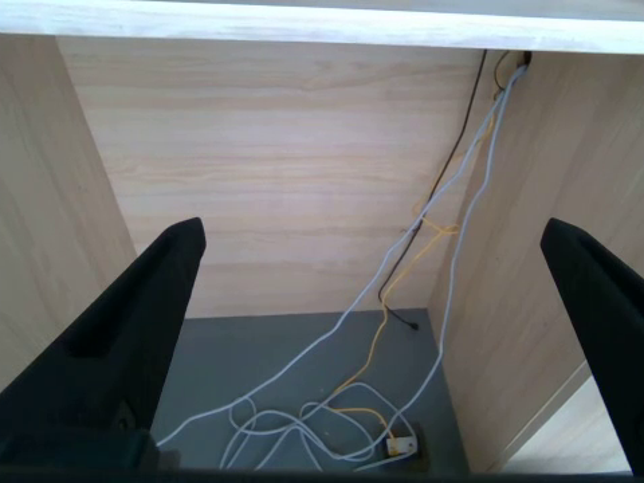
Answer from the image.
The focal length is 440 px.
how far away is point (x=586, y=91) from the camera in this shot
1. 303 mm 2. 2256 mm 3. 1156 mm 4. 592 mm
4
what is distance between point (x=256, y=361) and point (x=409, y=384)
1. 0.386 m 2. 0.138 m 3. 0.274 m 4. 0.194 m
1
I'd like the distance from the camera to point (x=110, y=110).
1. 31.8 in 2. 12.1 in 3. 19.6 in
1
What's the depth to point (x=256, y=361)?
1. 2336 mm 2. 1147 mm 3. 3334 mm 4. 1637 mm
2
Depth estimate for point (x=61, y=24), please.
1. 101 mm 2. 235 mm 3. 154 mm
2
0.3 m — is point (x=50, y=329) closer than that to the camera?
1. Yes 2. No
2
